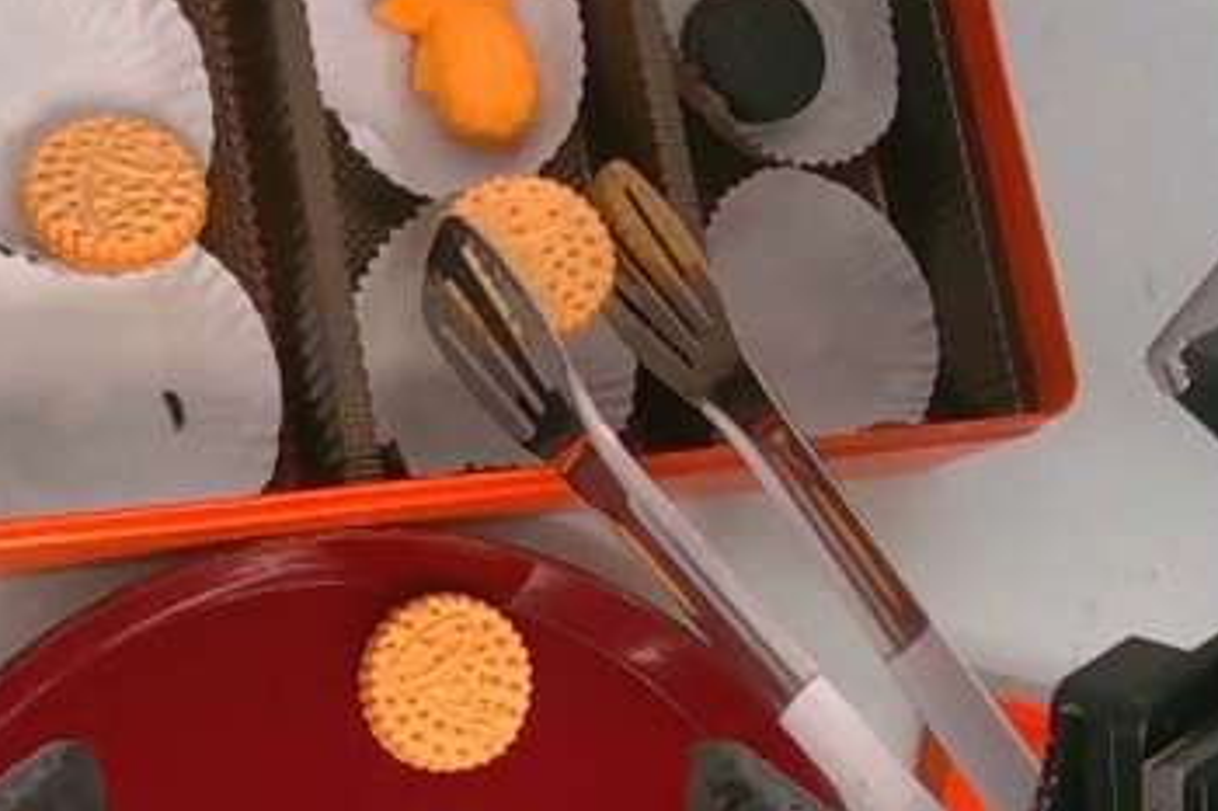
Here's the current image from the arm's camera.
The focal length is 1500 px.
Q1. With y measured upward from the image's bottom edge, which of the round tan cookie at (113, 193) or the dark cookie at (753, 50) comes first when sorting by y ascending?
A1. the round tan cookie

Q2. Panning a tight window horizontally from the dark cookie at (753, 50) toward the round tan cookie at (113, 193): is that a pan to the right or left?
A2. left

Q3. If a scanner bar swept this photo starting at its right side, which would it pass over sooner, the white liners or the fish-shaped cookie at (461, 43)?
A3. the fish-shaped cookie

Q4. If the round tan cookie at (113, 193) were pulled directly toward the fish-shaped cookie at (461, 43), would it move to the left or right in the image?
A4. right

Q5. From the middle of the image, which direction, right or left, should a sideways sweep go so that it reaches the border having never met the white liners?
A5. right

